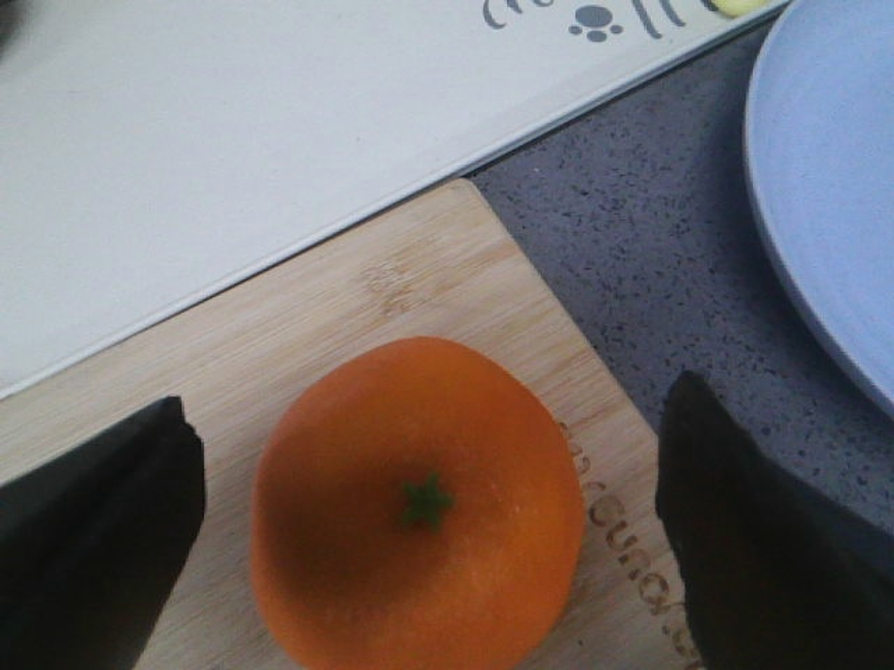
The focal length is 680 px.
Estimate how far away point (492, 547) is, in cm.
13.1
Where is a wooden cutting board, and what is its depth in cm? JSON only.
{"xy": [429, 268], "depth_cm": 21.8}
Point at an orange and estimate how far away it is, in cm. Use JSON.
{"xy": [416, 505], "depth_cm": 13.3}
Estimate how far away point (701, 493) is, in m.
0.092
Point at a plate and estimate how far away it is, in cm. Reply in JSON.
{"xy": [820, 91], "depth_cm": 25.8}
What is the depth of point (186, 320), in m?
0.209
